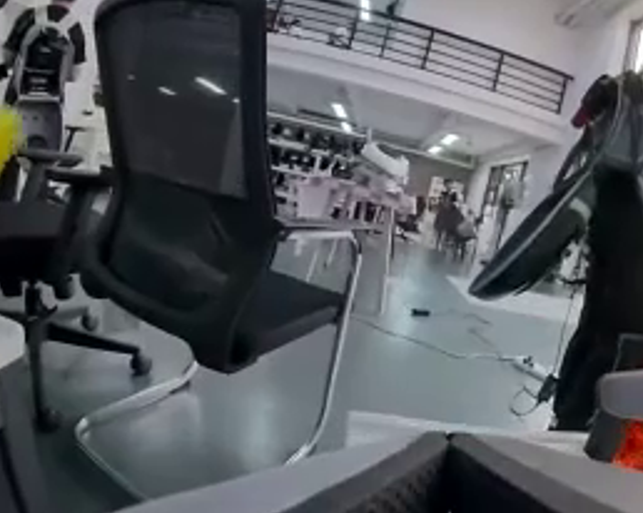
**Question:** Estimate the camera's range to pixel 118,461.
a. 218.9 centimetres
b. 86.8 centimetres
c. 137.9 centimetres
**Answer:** b

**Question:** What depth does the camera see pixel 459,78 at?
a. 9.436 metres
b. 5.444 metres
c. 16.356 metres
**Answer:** b

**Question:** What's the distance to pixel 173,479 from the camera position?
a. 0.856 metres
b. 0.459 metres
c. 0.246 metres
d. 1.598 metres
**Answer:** a

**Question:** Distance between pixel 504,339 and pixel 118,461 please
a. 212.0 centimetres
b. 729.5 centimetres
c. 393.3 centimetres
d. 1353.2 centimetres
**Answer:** a

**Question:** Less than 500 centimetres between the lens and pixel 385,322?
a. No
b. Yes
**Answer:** b

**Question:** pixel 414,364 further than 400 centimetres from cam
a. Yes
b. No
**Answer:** b

